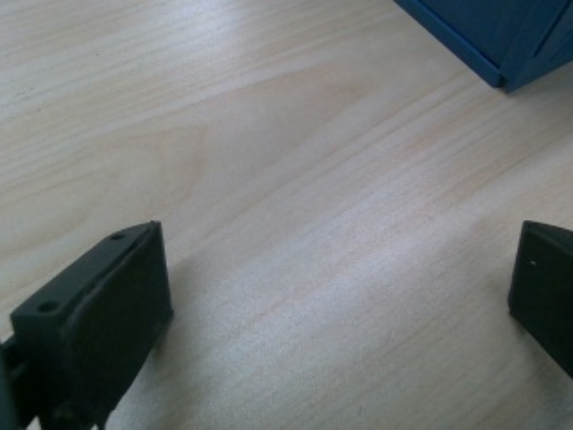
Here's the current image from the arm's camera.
the point at column 172, row 190 z-depth: 0.117m
the rack at column 536, row 36 depth from viewpoint: 0.112m
the point at column 500, row 169 distance to camera: 0.116m
the point at column 17, row 194 depth (from camera): 0.118m
estimated depth of the point at column 572, row 282: 0.069m
the point at column 29, row 325 z distance from camera: 0.054m
